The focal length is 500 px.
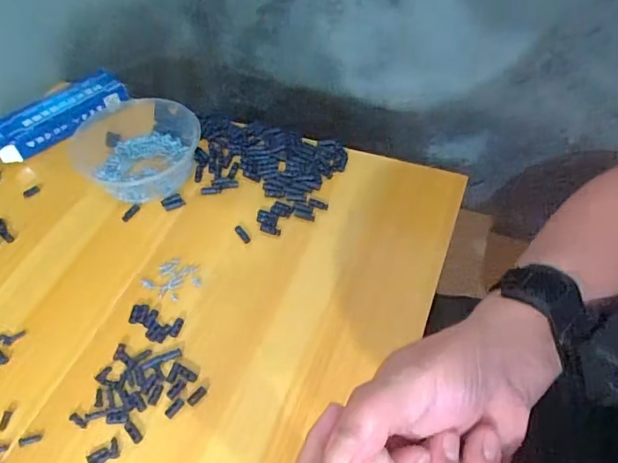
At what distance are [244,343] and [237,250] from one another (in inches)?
4.15

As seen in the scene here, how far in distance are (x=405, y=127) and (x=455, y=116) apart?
11.0 centimetres

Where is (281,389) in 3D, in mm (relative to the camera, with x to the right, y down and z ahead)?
(-25, 143, 449)

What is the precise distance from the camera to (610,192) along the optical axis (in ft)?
1.17

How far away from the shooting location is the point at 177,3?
901 millimetres

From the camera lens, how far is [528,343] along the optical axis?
0.904 ft

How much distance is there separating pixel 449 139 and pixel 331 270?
609 millimetres

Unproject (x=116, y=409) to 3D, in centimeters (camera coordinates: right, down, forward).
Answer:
(-16.6, 15.4, 43.1)

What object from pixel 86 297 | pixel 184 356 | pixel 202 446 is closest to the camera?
pixel 202 446

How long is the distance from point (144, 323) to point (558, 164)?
0.83m

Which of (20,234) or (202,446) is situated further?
(20,234)

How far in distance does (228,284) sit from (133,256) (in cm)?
11.2

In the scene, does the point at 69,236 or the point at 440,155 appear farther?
the point at 440,155

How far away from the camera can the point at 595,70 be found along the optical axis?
0.82 meters

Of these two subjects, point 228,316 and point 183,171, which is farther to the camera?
point 183,171

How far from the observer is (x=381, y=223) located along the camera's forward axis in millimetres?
565

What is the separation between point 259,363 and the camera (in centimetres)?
46.6

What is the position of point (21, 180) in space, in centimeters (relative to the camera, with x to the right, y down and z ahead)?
(-33.9, -6.0, 60.0)

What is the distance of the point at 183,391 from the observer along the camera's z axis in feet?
1.44

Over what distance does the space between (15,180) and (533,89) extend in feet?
2.66

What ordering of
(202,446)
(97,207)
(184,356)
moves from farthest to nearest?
(97,207)
(184,356)
(202,446)

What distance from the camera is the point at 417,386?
0.772 ft

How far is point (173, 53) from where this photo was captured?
98.6 cm
